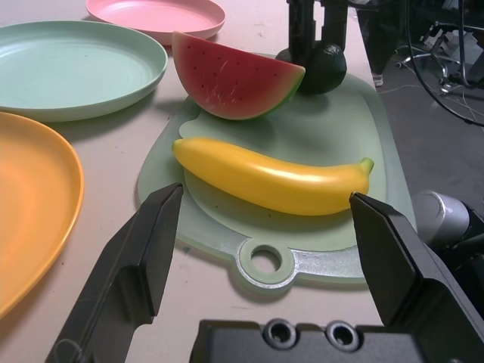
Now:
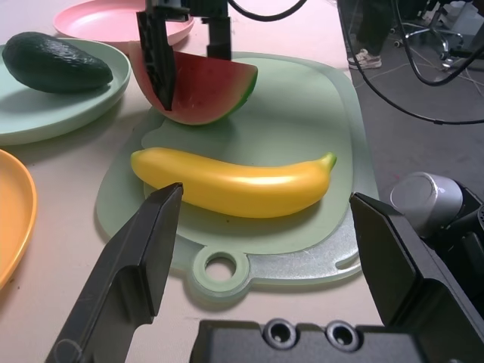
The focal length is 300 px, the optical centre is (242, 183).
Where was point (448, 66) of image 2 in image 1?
[446, 91]
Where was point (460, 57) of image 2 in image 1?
[458, 83]
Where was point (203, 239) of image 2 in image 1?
[246, 231]
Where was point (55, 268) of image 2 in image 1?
[99, 246]
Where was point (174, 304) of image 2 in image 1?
[220, 292]
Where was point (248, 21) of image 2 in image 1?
[273, 26]
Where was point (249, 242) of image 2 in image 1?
[293, 238]
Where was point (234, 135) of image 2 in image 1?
[268, 134]
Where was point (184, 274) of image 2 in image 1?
[229, 264]
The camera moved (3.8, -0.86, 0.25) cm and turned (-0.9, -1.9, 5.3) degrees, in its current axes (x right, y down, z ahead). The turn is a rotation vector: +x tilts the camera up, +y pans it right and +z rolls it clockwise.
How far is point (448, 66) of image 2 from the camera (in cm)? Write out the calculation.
In image 1: (446, 91)
Lens distortion: small
Without the rotation = (446, 91) rotated by (0.9, 1.9, -5.3) degrees = (452, 64)
Shift in x = 452 - 448 = 4 px, too small to triangulate
Depth: about 243.4 cm
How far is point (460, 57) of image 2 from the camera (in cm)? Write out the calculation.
In image 1: (458, 83)
Lens distortion: small
Without the rotation = (458, 83) rotated by (0.9, 1.9, -5.3) degrees = (464, 55)
Shift in x = 464 - 460 = 4 px, too small to triangulate
Depth: about 255.5 cm
